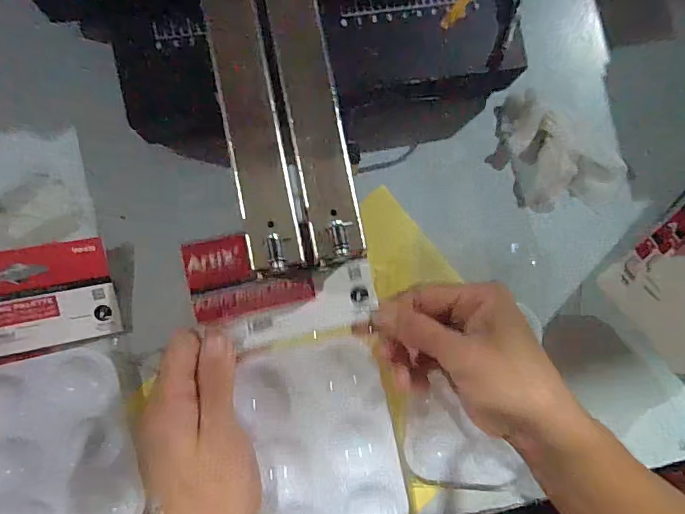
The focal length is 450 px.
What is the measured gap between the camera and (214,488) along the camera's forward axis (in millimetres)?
209

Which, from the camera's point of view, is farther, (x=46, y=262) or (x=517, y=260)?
(x=517, y=260)

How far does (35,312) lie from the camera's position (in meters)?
0.295

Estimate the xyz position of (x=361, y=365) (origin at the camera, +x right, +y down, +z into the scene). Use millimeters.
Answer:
(11, 62, 253)

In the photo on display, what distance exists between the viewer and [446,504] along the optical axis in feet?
1.058

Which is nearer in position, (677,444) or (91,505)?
(91,505)

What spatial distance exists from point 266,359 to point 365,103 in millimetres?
185

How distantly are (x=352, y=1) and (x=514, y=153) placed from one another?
0.518 ft

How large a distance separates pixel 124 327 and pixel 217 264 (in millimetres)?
107

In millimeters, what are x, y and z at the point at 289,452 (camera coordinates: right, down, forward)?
(-29, 109, 247)

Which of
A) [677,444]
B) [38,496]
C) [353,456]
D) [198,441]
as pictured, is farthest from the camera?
[677,444]

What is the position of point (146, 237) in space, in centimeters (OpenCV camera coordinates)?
(-13.5, -1.3, 31.9)

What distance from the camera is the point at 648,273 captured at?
1.028 feet

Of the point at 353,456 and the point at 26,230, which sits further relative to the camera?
the point at 26,230

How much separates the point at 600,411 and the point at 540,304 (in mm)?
95

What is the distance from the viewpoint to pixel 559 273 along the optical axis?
34.3 cm

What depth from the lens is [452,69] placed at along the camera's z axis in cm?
32.6

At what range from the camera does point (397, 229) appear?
33.3cm

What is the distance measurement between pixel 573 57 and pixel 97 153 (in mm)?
361

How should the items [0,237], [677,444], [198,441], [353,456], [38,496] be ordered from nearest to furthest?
[198,441]
[353,456]
[38,496]
[0,237]
[677,444]

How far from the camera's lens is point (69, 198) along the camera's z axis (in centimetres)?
31.4

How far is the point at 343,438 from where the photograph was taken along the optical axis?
0.819ft

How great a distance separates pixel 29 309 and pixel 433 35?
31.8 centimetres
